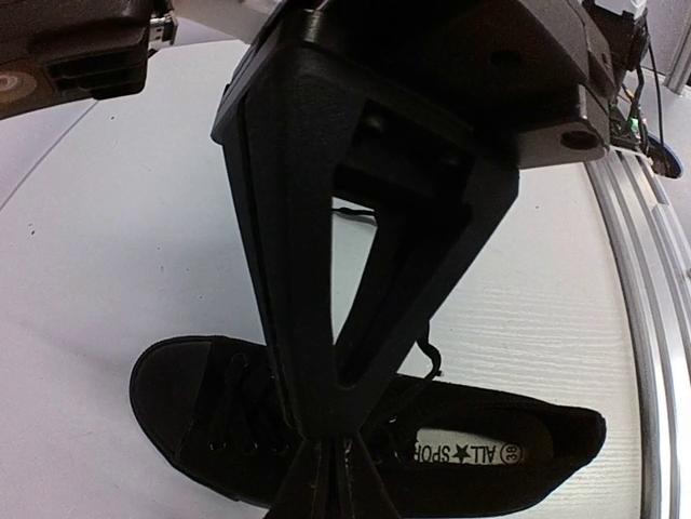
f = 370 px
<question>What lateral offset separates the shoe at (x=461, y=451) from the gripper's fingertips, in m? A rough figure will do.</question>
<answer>Something like 0.07 metres right.</answer>
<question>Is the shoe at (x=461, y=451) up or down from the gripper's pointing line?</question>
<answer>It's down.</answer>
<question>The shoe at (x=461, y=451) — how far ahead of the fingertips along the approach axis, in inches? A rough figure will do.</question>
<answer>About 2 inches along the axis.</answer>
